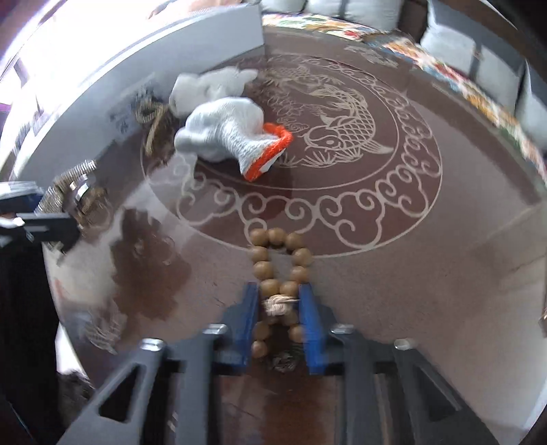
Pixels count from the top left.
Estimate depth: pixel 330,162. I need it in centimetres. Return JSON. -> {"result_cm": 16.6}
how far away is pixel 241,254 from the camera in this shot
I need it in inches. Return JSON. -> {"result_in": 5.6}
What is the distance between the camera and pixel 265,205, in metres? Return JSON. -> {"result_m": 0.155}
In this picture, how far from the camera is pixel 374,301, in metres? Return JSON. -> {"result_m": 0.125}
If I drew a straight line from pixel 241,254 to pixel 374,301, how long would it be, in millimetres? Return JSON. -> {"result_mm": 96}
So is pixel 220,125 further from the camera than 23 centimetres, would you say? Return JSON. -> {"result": false}
